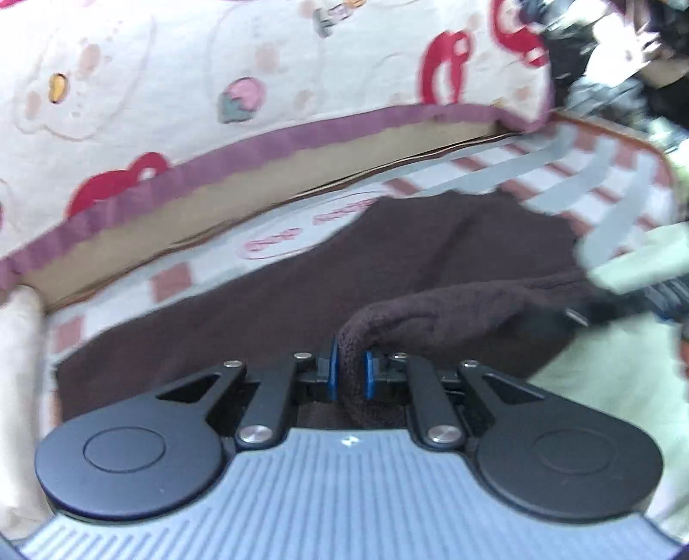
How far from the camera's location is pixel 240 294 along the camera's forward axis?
0.383m

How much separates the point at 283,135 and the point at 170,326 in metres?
0.312

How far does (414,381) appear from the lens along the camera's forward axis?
0.089 meters

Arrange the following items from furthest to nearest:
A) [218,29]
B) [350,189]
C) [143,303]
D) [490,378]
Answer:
[350,189]
[143,303]
[218,29]
[490,378]

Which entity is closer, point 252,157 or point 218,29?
point 218,29

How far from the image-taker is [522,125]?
2.321 feet

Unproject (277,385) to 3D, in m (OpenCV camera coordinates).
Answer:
(-0.021, 0.031, 0.086)

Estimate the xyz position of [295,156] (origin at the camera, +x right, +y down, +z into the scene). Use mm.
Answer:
(-89, -188, 491)

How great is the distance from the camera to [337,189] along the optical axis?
56.1 centimetres

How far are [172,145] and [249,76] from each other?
0.138 meters

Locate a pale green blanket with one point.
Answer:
(603, 379)

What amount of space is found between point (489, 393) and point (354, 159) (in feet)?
1.765

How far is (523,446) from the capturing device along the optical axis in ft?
0.186

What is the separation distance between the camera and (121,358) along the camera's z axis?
0.332 meters

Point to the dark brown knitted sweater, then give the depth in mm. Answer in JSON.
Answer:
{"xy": [431, 259], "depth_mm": 386}

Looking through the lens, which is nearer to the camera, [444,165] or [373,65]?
[373,65]

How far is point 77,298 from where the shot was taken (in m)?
0.375

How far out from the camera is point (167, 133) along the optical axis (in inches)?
13.50

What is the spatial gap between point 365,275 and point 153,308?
0.314 metres
